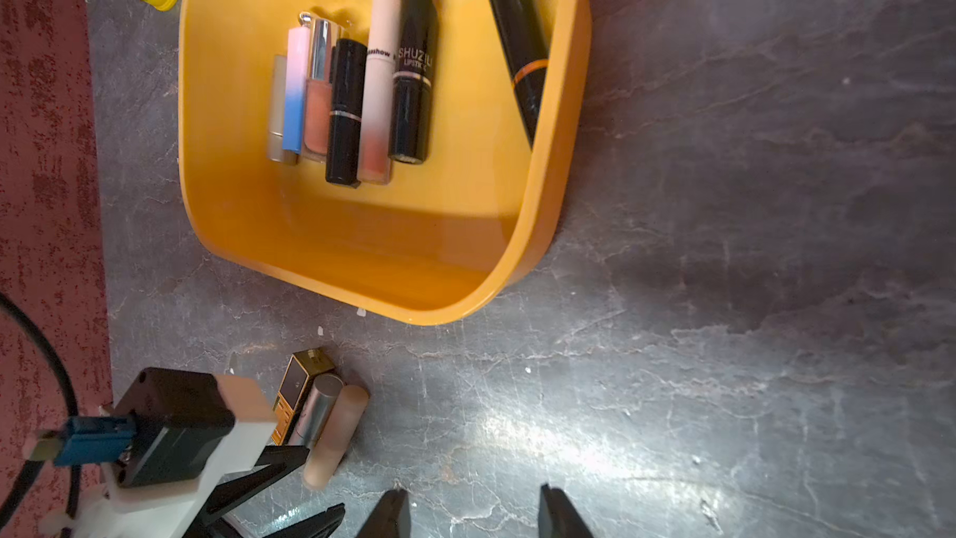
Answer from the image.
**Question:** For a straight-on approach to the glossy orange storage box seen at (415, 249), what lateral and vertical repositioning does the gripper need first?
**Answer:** left: 1.4 inches, up: 0.8 inches

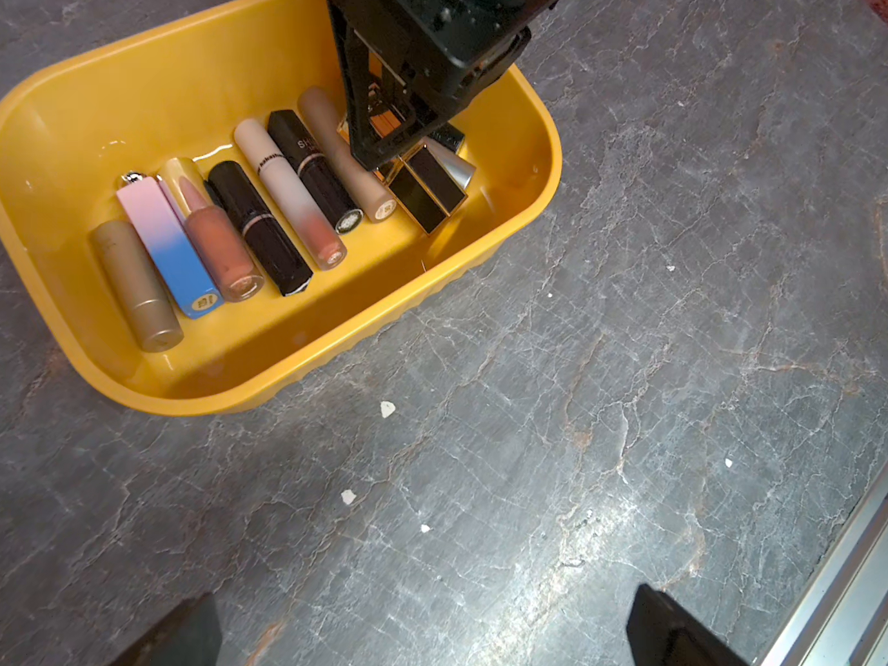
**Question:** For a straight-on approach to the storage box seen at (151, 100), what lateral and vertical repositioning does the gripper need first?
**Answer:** left: 5.4 inches, up: 4.0 inches

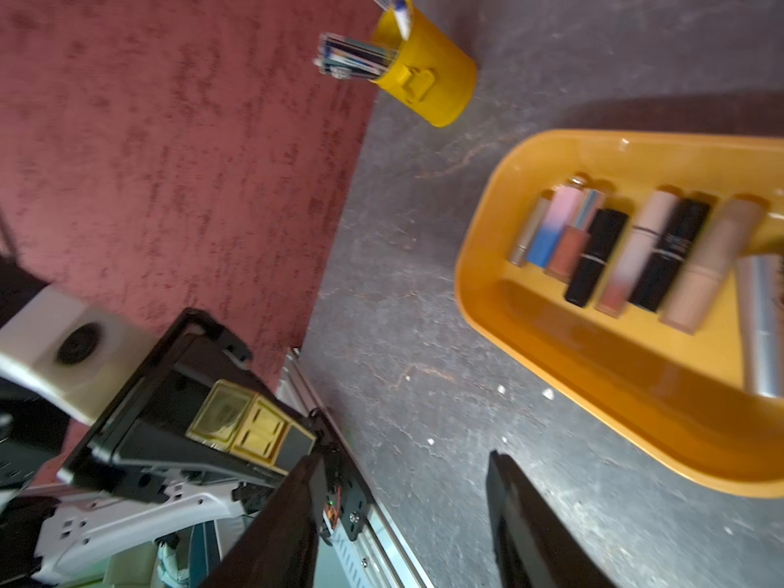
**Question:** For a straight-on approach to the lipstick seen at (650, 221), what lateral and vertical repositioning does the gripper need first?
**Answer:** right: 7.1 inches, up: 0.8 inches

